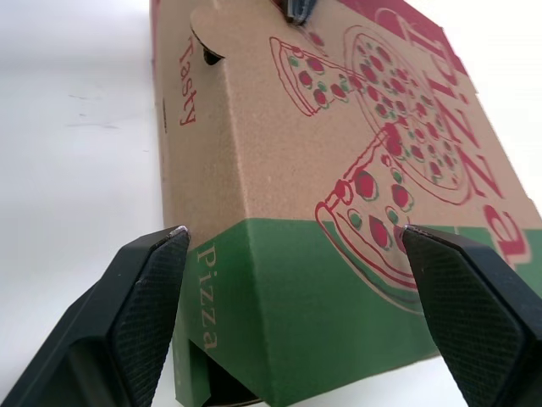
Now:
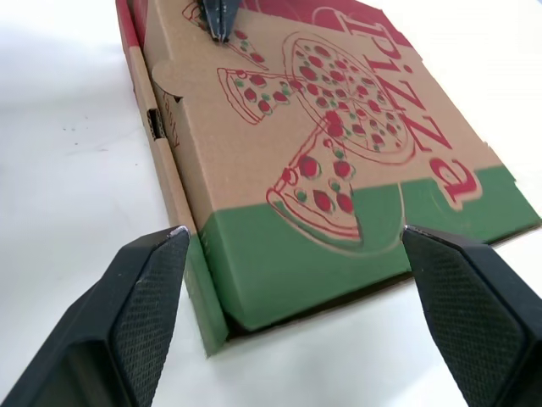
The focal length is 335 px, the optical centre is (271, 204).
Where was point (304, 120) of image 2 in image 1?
[362, 126]
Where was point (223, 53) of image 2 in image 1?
[278, 22]
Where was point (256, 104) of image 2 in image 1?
[311, 92]
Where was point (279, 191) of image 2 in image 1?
[330, 208]
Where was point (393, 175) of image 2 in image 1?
[450, 216]
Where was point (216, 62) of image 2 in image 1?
[269, 29]
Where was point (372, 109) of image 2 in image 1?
[430, 133]
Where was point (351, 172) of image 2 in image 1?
[409, 202]
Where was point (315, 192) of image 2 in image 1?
[371, 218]
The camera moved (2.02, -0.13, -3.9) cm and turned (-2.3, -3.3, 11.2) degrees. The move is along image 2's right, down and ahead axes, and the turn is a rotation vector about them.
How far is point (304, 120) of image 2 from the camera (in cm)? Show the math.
Match in image 1: (362, 126)
Lens distortion: small
Without the rotation = (362, 126) rotated by (2.3, 3.3, -11.2) degrees = (365, 92)
Parallax in x = 365 - 304 = 61 px
Pixels from centre = 365 - 271 = 94 px
Depth = (focal length * move right - pixels from centre * move ahead) / parallax = (335 * 2.02 - 94 * (-3.9)) / 61 = (676.7 - (-366.6)) / 61 = 1043.3 / 61 = 17.1 cm
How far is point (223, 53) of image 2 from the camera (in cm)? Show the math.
Match in image 1: (278, 22)
Lens distortion: small
Without the rotation = (278, 22) rotated by (2.3, 3.3, -11.2) degrees = (260, 5)
Parallax in y = 5 - 53 = -48 px
Pixels from centre = 5 - 204 = -199 px
Depth = (focal length * move down - pixels from centre * move ahead) / parallax = (335 * (-0.13) - (-199) * (-3.9)) / (-48) = (-43.55 - 776.1) / (-48) = -819.65 / (-48) = 17.1 cm
